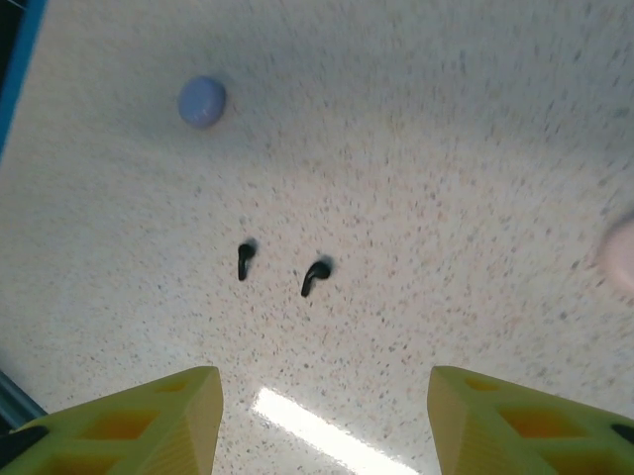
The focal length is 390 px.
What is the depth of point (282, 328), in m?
0.318
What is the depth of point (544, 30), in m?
0.258
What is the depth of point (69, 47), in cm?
51.3
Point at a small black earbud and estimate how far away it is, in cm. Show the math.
Position in the image: (320, 271)
Edge pixels: (302, 286), (330, 262)
Span in pixels = sqrt((330 - 302)^2 + (286 - 262)^2) = 37 px
Actual span ≈ 3.0 cm
Distance = focal length * actual span / span in pixels = 390 * 3.0 / 37 = 31.6 cm
